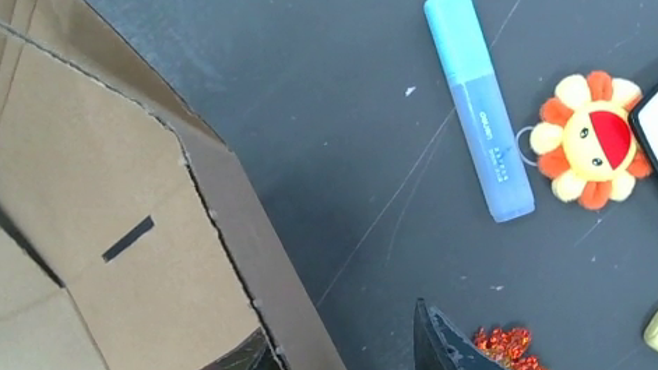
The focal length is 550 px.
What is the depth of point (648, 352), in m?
0.296
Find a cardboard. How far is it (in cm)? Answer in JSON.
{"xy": [90, 168], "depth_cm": 18.8}
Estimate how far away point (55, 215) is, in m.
0.228
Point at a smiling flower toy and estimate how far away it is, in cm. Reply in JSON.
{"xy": [593, 161], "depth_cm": 27.0}
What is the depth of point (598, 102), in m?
0.270
